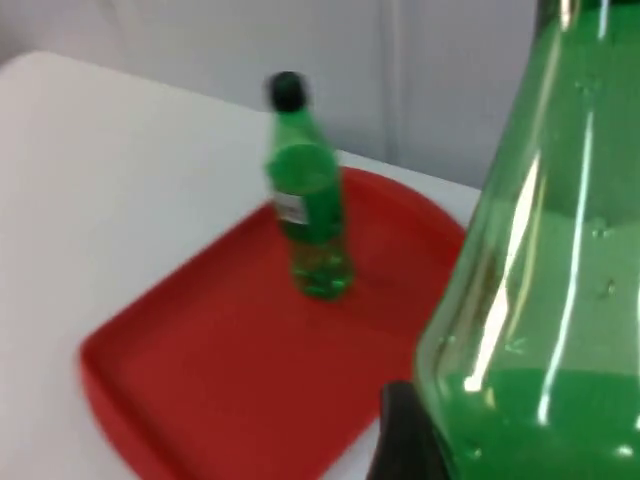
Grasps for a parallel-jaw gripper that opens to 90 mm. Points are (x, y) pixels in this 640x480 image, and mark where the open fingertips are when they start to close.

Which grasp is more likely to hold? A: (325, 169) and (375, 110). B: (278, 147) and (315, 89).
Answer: B

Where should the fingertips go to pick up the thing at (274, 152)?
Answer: [[253, 120], [325, 127]]

